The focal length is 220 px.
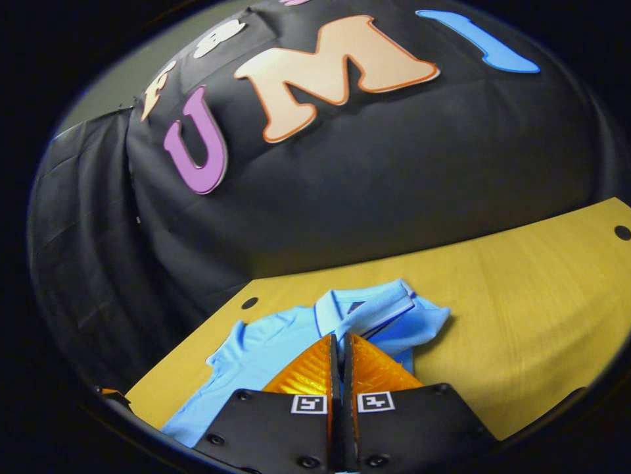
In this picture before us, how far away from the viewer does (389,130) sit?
293 millimetres

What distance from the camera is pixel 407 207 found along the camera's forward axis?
35.1 centimetres

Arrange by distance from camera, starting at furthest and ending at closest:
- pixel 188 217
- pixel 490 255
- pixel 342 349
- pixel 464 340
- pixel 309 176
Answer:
pixel 188 217 → pixel 309 176 → pixel 490 255 → pixel 464 340 → pixel 342 349

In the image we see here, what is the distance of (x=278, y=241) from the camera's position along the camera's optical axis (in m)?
0.509

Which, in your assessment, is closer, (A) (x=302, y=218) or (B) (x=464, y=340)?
(B) (x=464, y=340)

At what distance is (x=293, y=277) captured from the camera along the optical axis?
55.4 centimetres

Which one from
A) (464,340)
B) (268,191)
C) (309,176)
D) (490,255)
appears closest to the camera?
(464,340)

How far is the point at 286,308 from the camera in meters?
0.423

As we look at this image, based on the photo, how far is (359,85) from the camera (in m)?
0.270

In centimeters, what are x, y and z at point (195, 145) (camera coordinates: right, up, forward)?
(-33.4, 27.8, 45.1)

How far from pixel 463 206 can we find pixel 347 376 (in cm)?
36.1

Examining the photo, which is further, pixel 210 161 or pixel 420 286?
pixel 210 161

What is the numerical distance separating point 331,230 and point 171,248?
2.154 ft

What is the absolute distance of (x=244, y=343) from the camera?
33.7 cm

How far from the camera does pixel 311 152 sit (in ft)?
1.198

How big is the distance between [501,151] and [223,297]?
91.7 centimetres

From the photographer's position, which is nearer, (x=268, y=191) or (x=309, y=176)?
(x=309, y=176)

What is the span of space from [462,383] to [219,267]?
2.289 feet

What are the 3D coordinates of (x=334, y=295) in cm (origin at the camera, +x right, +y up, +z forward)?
(3.3, -12.4, 37.5)

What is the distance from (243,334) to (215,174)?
42.3 centimetres

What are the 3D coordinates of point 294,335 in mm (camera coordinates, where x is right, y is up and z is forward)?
(-39, -184, 314)

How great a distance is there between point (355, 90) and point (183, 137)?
19.29 inches

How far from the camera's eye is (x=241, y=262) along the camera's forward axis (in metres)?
0.602
